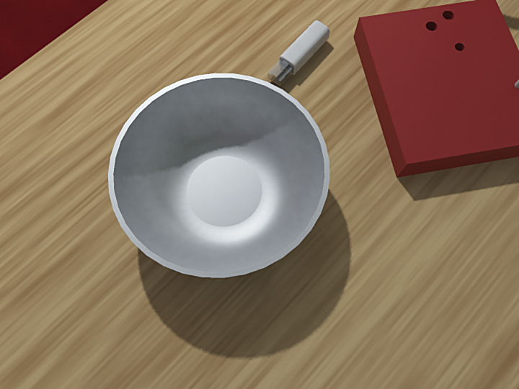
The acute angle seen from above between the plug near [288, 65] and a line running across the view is 50 degrees.
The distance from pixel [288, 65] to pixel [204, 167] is 3.8 in.
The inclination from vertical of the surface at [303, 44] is 90 degrees.
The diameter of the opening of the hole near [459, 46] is 0.3 in.
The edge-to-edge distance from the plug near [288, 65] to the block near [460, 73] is 0.8 in.
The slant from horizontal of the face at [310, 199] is 64 degrees.
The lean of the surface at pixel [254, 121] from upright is 43 degrees.
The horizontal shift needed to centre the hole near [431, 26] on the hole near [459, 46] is 1.0 in.
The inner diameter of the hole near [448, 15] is 0.3 in.
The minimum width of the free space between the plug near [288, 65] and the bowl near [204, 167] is 1.3 in.
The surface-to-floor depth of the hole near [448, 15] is 0.2 in.
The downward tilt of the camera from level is 70 degrees.
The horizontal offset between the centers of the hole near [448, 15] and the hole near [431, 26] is 0.6 in.
